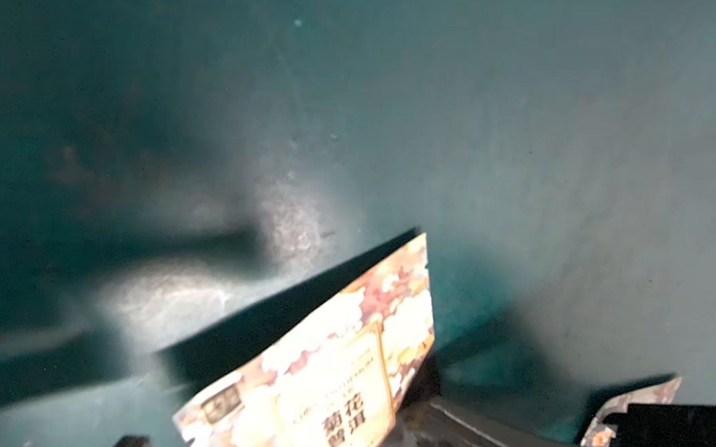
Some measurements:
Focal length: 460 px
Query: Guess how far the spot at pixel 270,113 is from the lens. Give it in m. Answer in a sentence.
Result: The spot at pixel 270,113 has a depth from the camera of 0.10 m.
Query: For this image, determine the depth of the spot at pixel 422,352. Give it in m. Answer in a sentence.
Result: From where the picture was taken, the spot at pixel 422,352 is about 0.16 m away.
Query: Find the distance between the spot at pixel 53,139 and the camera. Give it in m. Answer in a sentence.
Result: Seen from the camera, the spot at pixel 53,139 lies at a depth of 0.07 m.
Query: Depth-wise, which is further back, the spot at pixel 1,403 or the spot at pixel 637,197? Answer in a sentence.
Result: In terms of distance to the camera, between the spot at pixel 1,403 and the spot at pixel 637,197 the larger belongs to the spot at pixel 637,197.
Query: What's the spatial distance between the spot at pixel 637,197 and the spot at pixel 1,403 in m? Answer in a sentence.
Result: Taking depth into account, the spot at pixel 637,197 and the spot at pixel 1,403 are 0.21 m apart.
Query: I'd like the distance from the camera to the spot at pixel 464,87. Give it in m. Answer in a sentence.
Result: Seen from the camera, the spot at pixel 464,87 lies at a depth of 0.12 m.
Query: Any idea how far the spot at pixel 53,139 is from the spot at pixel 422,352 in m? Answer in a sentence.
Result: The distance separating the spot at pixel 53,139 and the spot at pixel 422,352 is roughly 0.12 m.
